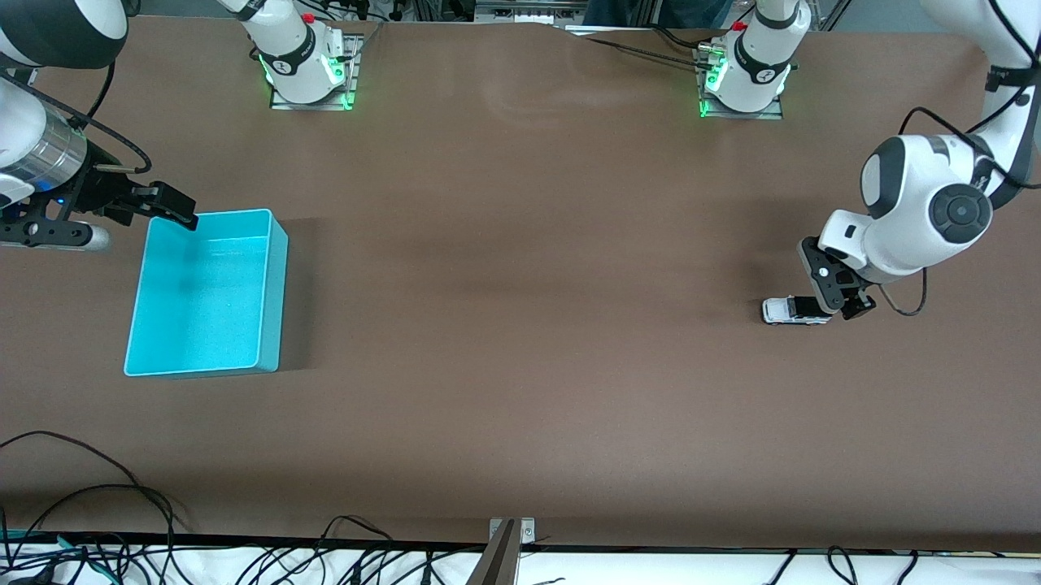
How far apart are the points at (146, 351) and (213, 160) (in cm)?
45.6
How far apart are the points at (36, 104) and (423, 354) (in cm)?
69.1
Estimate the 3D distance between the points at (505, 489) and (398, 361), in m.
0.32
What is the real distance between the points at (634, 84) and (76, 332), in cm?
131.9
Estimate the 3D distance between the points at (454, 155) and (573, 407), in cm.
62.1
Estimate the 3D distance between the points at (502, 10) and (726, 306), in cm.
167.4
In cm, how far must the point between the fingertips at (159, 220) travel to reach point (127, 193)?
11.3
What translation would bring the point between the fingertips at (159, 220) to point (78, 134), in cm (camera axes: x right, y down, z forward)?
3.7, -6.4, -17.7
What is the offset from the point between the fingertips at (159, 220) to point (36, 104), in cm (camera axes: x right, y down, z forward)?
3.4, -8.0, -22.1
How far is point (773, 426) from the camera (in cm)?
102.0
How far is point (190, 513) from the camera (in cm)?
96.5
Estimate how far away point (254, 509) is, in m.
0.97
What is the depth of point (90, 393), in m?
1.04
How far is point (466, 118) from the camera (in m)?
1.24
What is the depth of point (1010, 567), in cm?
95.5
